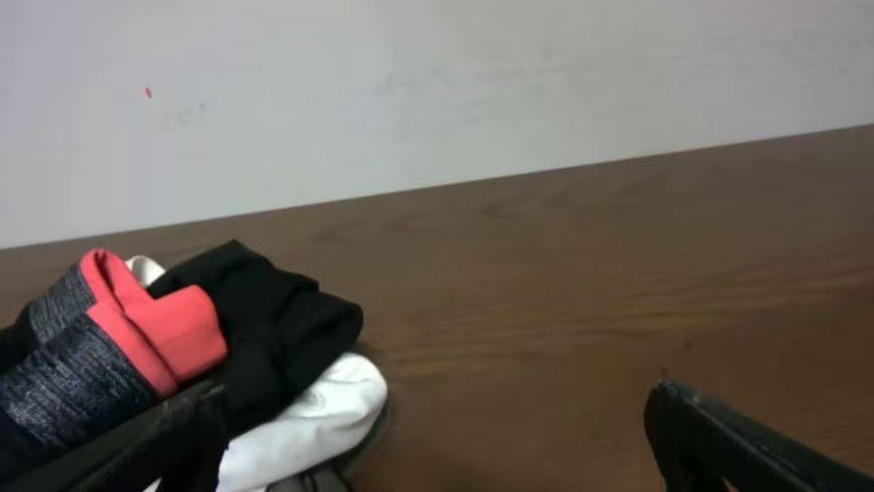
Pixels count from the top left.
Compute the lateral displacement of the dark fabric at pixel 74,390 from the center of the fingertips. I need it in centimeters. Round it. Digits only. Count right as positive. -14
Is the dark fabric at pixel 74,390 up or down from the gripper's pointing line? down
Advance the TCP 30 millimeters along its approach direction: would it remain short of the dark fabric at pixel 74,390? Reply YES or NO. YES
